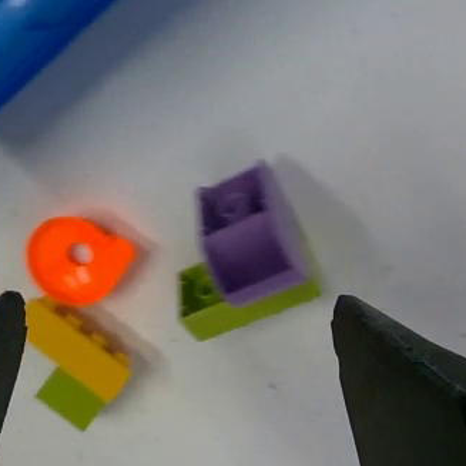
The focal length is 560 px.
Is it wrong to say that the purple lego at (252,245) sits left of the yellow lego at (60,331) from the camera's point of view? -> Yes.
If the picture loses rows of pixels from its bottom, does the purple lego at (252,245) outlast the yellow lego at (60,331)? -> Yes.
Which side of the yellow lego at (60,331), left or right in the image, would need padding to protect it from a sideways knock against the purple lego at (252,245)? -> Right.
